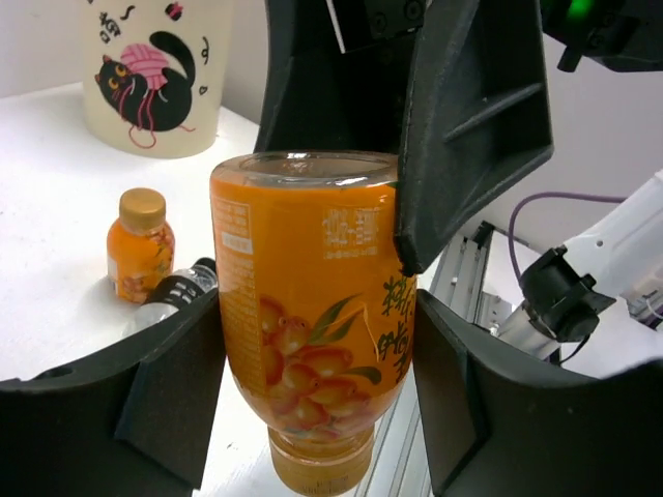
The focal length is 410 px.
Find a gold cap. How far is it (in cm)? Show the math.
Location: (141, 204)
Opposite edges: (142, 188), (142, 231)
Size in the image = 231 - 188 = 43 px
Physical size ~ 4.0 cm
Distance = focal length * physical size / size in the image = 410 * 4.0 / 43 = 38.1 cm
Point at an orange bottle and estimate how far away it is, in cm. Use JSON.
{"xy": [318, 297], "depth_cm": 9.9}
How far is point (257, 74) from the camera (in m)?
0.799
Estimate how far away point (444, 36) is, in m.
0.104
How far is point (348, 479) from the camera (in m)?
0.139
